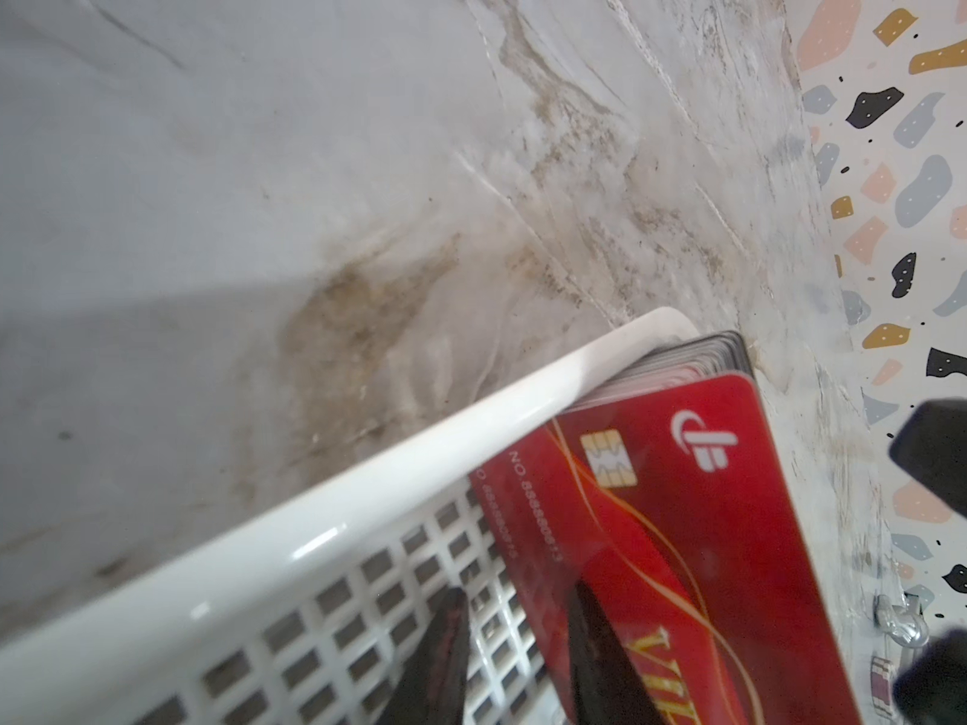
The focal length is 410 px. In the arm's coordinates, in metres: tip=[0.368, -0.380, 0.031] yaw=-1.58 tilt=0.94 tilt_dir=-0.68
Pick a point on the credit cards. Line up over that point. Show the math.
Credit cards: pixel (668, 502)
Going straight down, the gripper lands at: (491, 597)
Gap right in the picture: about 0.002 m
Gap up in the picture: about 0.024 m
Picture right, in the arm's axes = (cos(yaw), sin(yaw)) = (cos(-1.58), sin(-1.58)) = (-0.009, -1.000)
Picture up, in the arm's axes = (-sin(yaw), cos(yaw)) = (1.000, -0.009)
Move = gap right * picture right + gap up * picture up = 0.002 * (-0.009, -1.000) + 0.024 * (1.000, -0.009) = (0.024, -0.002) m
Goal = tip + move = (0.368, -0.380) + (0.024, -0.002) = (0.392, -0.382) m
Length of the move = sqrt(0.024^2 + (-0.002)^2) = 0.024 m
Lined up to begin with (within 0.02 m)? 0.024 >= 0.02, so no
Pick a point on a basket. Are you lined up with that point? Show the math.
Basket: pixel (384, 463)
Going straight down, the gripper lands at: (491, 597)
Gap right in the picture: about -0.046 m
Gap up in the picture: about 0.031 m
Picture right, in the arm's axes = (cos(yaw), sin(yaw)) = (cos(-1.58), sin(-1.58)) = (-0.009, -1.000)
Picture up, in the arm's axes = (-sin(yaw), cos(yaw)) = (1.000, -0.009)
Move = gap right * picture right + gap up * picture up = -0.046 * (-0.009, -1.000) + 0.031 * (1.000, -0.009) = (0.031, 0.046) m
Goal = tip + move = (0.368, -0.380) + (0.031, 0.046) = (0.399, -0.334) m
Length of the move = sqrt(0.031^2 + 0.046^2) = 0.055 m
Lined up (within 0.02 m)? 0.055 >= 0.02, so no
